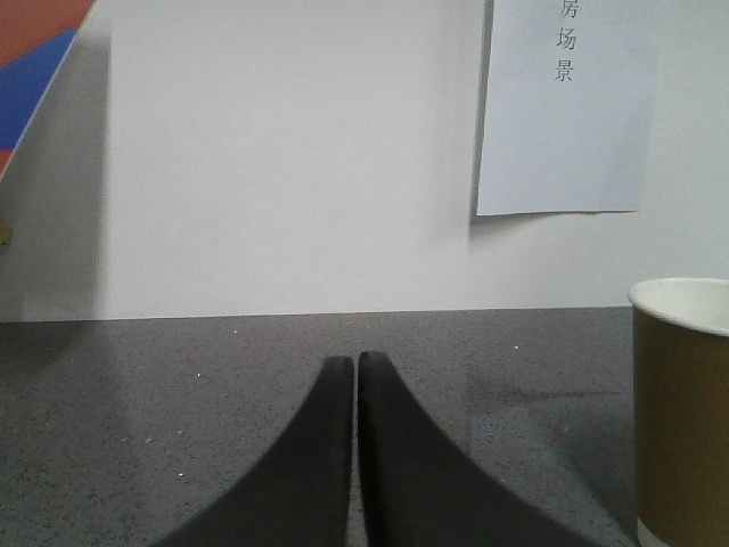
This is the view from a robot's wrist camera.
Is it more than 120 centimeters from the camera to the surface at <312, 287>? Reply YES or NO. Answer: NO
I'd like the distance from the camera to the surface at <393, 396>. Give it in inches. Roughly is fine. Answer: 4 inches
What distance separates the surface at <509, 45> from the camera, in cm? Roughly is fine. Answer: 61 centimeters
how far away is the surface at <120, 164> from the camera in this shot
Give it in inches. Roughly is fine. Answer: 25 inches
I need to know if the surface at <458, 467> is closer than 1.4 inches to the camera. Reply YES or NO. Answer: NO
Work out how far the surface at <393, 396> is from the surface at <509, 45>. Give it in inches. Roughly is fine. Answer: 23 inches
